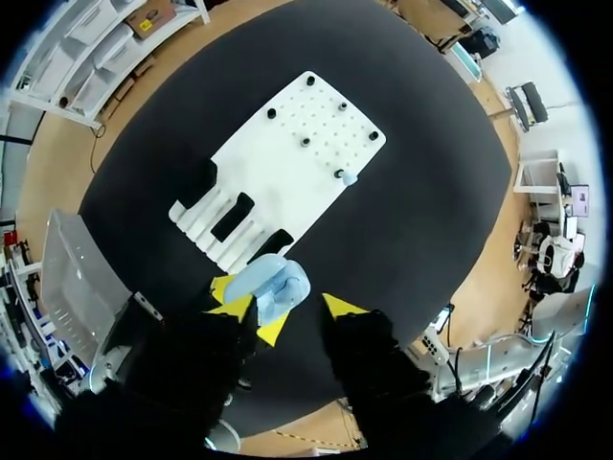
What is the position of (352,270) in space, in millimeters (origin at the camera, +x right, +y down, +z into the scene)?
(84, 68, 280)

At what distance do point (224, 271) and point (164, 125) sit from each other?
0.242 meters

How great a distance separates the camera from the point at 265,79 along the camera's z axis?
0.242 m

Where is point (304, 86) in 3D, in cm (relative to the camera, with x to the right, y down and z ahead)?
(1.3, -19.6, 24.2)

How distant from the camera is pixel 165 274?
257 millimetres

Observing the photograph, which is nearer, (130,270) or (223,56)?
(223,56)

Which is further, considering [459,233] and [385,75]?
[459,233]

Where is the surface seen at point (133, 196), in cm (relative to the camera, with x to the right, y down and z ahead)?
(-25.2, -4.2, 24.2)

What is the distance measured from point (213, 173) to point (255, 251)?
11.2cm

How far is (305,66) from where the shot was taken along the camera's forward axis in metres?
0.243

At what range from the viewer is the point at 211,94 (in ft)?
0.780

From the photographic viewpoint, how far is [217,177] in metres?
0.245

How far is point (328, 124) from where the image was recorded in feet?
0.823

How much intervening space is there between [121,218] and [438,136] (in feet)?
1.847

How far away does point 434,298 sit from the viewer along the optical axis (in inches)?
11.88

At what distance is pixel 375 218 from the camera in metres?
0.275

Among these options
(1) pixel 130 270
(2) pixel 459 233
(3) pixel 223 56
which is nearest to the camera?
(3) pixel 223 56

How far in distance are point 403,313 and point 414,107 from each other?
36.3cm

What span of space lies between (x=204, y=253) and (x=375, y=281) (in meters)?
0.255

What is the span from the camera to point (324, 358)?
29.2cm

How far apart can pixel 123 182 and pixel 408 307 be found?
0.531m

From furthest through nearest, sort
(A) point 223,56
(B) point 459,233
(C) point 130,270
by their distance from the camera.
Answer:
(B) point 459,233 > (C) point 130,270 > (A) point 223,56
